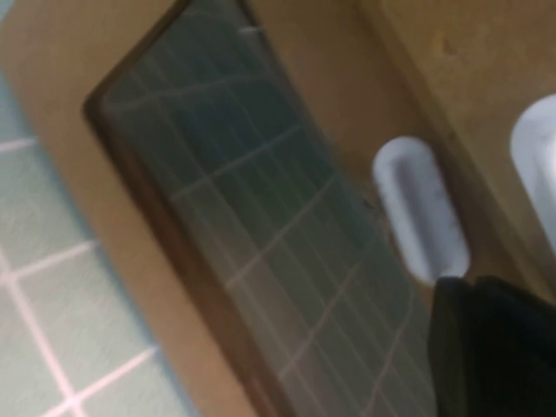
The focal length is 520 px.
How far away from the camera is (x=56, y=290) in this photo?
0.183 meters

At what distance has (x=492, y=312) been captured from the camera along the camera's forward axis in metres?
0.089

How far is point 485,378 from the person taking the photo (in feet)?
0.192

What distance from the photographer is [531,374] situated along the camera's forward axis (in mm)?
61

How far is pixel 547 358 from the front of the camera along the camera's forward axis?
6.9cm

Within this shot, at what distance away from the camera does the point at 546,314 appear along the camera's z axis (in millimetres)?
89

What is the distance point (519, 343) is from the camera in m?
0.075

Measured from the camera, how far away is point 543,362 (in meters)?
0.066
